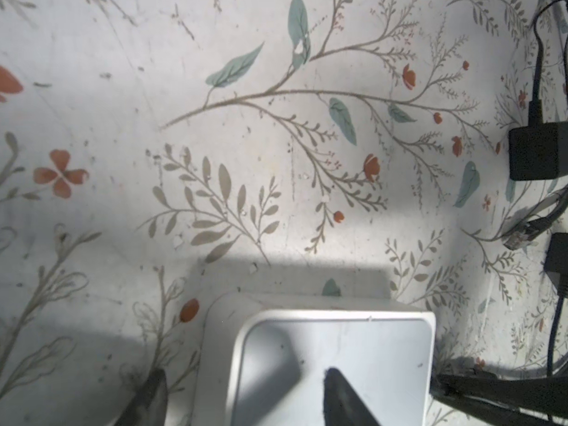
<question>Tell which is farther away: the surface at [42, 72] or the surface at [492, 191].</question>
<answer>the surface at [492, 191]</answer>
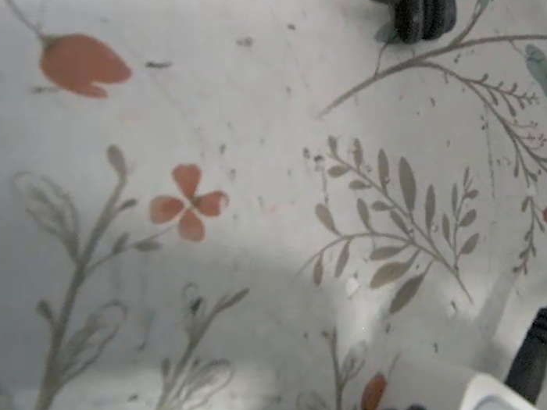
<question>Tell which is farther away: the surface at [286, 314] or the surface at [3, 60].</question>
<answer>the surface at [286, 314]</answer>
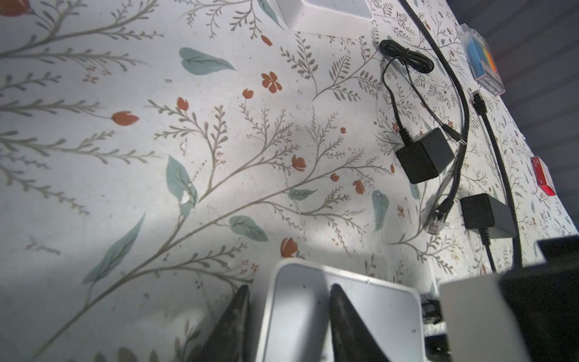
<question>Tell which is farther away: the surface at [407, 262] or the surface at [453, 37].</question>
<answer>the surface at [453, 37]</answer>
